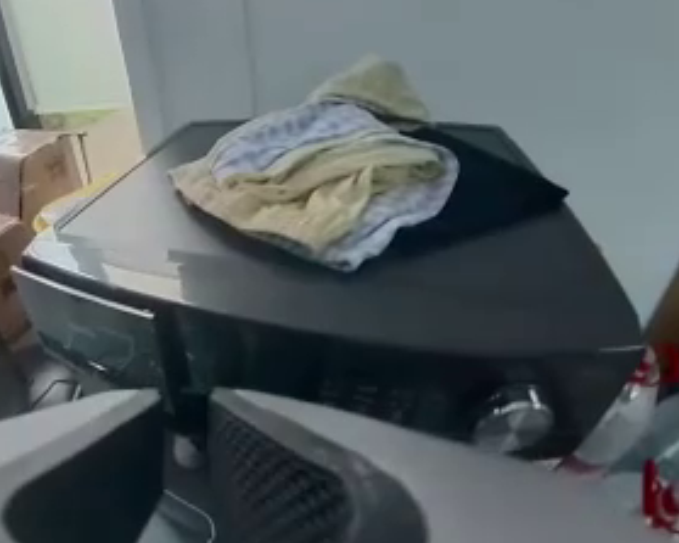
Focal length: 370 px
The spot at pixel 110,497 is at a depth of 7.2 centimeters.
The spot at pixel 3,293 is at a depth of 96.7 centimeters.
The spot at pixel 239,176 is at a depth of 36.8 centimeters.
The spot at pixel 351,402 is at a depth of 31.3 centimeters.
The spot at pixel 487,220 is at a depth of 40.8 centimeters.
The spot at pixel 422,346 is at a depth of 27.6 centimeters.
From where the picture was taken, the spot at pixel 45,269 is about 30.5 centimeters away.
A string stretched from the spot at pixel 45,269 to the spot at pixel 239,176 would measure 23.8 centimeters.
